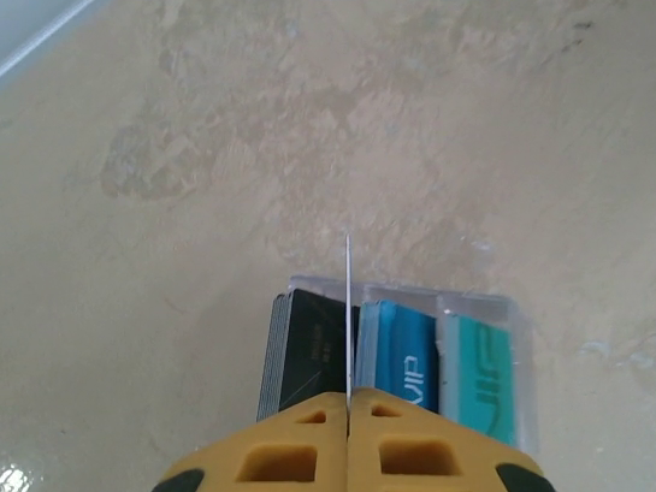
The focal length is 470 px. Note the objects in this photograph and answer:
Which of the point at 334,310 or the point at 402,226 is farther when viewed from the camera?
the point at 402,226

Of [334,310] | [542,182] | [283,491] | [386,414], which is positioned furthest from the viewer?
[542,182]

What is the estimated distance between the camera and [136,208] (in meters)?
0.311

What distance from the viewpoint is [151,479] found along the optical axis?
0.810ft

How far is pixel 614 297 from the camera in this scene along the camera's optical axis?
0.808 ft

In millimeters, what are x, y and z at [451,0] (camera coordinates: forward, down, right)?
(340, -182, 92)

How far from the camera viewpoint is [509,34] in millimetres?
321

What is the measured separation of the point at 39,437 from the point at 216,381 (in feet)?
0.340

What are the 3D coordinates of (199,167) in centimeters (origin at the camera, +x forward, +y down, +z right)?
(31.6, -5.2, -8.6)

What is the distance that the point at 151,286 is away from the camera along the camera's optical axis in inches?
11.35

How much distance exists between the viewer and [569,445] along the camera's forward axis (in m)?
0.224

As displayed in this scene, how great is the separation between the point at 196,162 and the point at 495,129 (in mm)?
197

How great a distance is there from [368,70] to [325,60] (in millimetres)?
33

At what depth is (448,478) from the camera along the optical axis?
6.1 centimetres

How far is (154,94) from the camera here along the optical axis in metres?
0.346

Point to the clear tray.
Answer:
(479,306)

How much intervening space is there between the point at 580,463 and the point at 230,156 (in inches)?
10.47

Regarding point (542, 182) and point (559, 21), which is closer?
point (542, 182)
